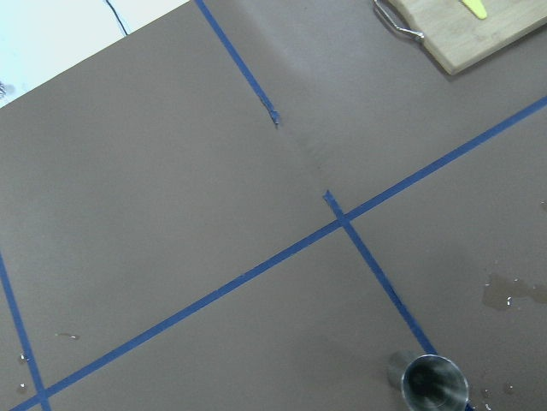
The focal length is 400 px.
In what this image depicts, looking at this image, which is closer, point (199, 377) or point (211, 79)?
point (199, 377)

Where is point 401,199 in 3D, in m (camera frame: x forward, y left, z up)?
(0.458, -0.147, 0.009)

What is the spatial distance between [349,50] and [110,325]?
0.45 m

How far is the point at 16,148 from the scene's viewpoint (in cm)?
55.5

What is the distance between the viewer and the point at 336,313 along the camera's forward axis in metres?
0.43

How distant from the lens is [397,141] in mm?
479

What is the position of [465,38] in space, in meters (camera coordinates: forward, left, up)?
(0.486, -0.235, 0.207)

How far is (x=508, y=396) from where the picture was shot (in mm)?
387

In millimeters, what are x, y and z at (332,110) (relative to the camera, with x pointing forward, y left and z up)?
(502, -74, 122)

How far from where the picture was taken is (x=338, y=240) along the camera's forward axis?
1.493ft

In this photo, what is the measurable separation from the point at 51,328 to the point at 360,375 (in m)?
0.36

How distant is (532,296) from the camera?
41.0 cm

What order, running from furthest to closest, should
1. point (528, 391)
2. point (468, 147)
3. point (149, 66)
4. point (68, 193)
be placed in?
point (149, 66) > point (68, 193) > point (468, 147) > point (528, 391)

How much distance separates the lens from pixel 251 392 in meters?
0.42

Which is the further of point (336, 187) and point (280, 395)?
point (336, 187)

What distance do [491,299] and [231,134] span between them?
0.35 metres

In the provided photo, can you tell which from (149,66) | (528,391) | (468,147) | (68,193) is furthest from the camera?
(149,66)

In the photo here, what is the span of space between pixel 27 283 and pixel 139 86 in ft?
0.97

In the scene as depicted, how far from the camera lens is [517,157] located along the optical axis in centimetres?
45.3

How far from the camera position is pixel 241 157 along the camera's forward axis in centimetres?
50.2

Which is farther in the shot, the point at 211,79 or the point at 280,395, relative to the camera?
the point at 211,79

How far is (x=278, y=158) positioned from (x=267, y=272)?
0.463ft

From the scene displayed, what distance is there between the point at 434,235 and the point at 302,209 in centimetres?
15.1
